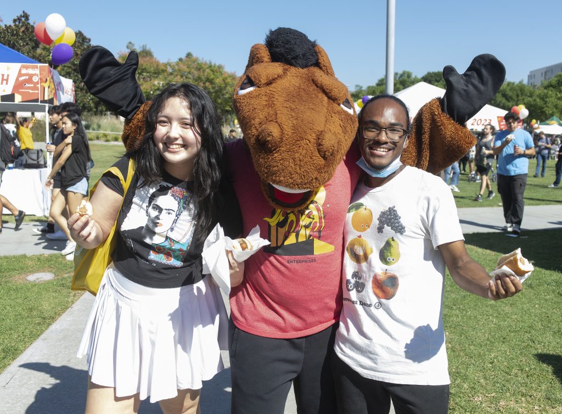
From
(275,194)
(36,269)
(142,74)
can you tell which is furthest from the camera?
(142,74)

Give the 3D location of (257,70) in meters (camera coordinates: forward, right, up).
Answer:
(1.79, -0.09, 0.51)

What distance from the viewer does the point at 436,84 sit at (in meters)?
75.8

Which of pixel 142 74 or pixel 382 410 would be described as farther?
pixel 142 74

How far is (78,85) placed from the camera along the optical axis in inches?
1323

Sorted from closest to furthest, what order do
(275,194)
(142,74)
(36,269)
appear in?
(275,194) < (36,269) < (142,74)

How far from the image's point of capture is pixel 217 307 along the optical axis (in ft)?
7.28

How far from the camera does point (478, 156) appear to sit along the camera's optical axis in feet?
40.0

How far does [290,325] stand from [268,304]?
126 millimetres

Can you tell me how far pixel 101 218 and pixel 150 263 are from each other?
0.28 metres

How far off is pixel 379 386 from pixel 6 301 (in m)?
4.12

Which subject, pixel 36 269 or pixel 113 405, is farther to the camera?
pixel 36 269

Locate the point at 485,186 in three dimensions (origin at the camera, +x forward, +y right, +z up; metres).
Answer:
(15.23, 6.54, 0.66)

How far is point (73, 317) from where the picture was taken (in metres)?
4.28

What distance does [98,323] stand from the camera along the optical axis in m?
2.07

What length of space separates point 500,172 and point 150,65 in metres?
32.8

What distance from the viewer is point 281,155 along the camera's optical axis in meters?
1.61

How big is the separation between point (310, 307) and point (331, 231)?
33 centimetres

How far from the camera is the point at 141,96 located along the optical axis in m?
2.19

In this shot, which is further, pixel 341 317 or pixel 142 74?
pixel 142 74

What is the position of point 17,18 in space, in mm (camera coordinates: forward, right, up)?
(32531, -17936, 12811)

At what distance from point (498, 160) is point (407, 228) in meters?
7.04

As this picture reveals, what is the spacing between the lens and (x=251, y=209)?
1.99 metres
